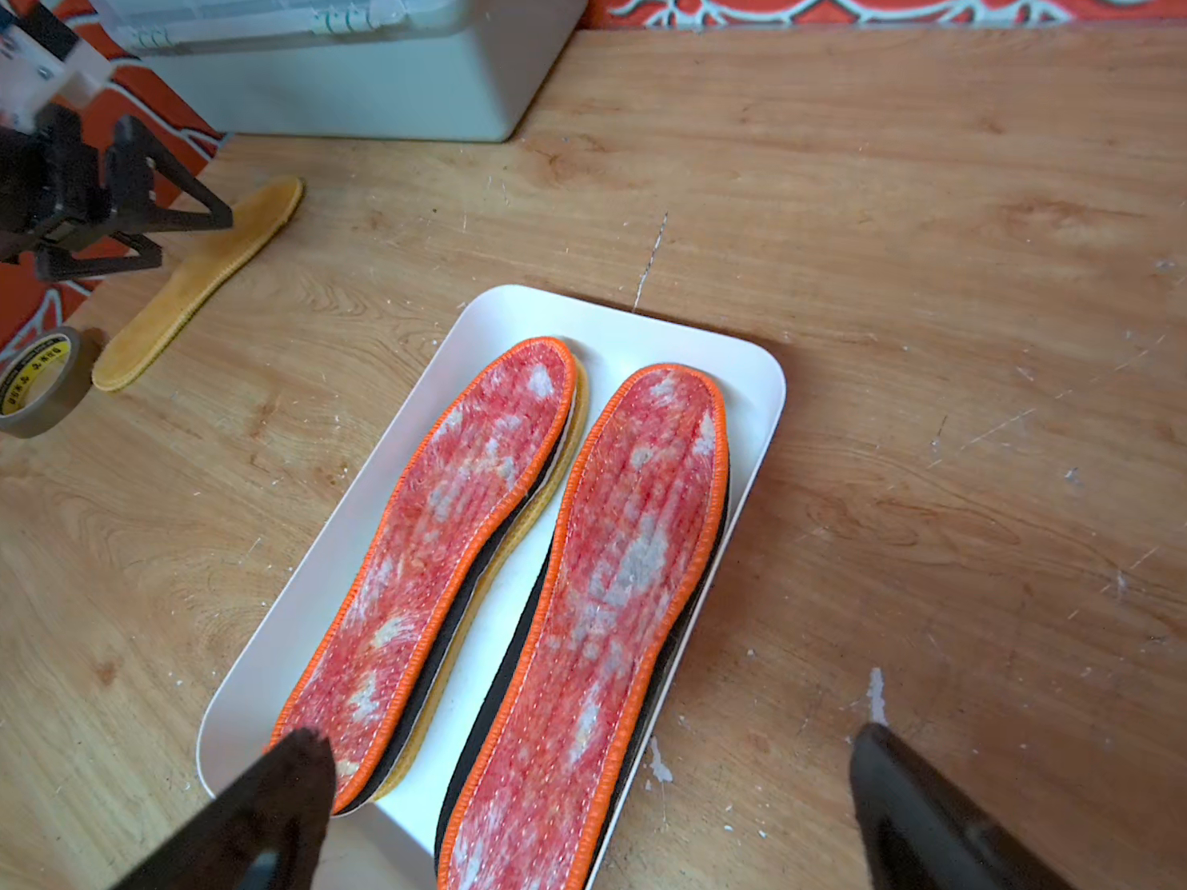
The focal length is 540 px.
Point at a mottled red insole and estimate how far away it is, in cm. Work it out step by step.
Position in the image: (637, 526)
Edge pixels: (527, 637), (649, 680)
Apparent size = √((649 - 527)² + (680 - 637)²) = 129 px
True size ≈ 5.5 cm
Distance from the camera = focal length · true size / apparent size = 540 · 5.5 / 129 = 23.0 cm
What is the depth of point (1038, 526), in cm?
22.6
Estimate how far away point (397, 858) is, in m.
0.24
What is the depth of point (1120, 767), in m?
0.19
